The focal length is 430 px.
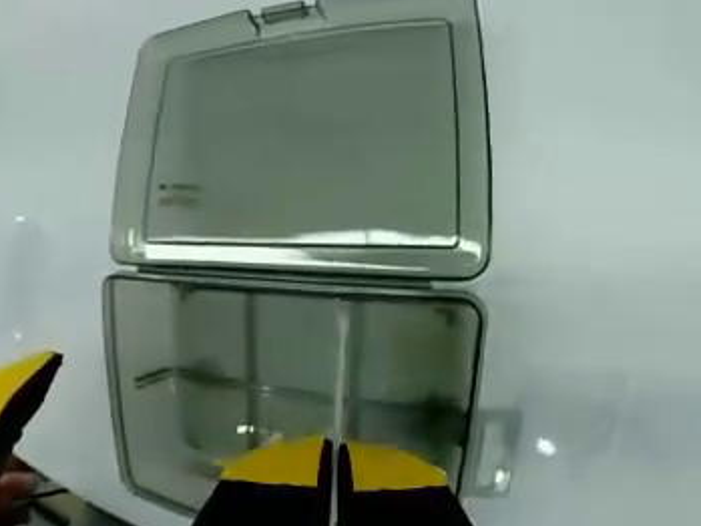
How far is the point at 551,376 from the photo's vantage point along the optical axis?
0.164 meters

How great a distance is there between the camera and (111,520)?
0.246 m

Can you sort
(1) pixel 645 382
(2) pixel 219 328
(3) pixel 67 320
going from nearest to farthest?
(1) pixel 645 382, (2) pixel 219 328, (3) pixel 67 320

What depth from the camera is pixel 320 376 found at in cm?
19.0

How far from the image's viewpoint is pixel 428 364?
0.177 meters

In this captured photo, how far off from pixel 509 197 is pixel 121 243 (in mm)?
173

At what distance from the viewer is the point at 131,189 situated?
0.180 meters

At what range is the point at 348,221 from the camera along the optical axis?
0.515 feet

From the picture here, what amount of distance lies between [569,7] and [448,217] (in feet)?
0.404

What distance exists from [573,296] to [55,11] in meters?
0.418

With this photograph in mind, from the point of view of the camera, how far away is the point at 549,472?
0.164 m

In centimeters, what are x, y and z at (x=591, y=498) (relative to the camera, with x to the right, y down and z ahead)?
(11.7, 11.5, 15.8)

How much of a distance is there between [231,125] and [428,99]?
8.4cm

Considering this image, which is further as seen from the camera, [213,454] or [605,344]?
[213,454]

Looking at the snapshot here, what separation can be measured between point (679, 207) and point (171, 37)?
0.819 ft

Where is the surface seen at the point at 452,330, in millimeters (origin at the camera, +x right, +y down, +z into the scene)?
(43, 28, 173)

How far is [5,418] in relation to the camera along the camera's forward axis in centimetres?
13.3

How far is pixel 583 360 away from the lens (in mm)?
160

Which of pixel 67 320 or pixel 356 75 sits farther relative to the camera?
pixel 67 320

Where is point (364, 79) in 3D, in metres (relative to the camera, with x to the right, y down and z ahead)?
(0.006, -0.073, 0.157)

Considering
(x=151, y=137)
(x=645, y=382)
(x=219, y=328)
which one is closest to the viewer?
(x=645, y=382)

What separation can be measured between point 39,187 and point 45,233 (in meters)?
0.036

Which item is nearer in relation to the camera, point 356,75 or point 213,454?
point 356,75
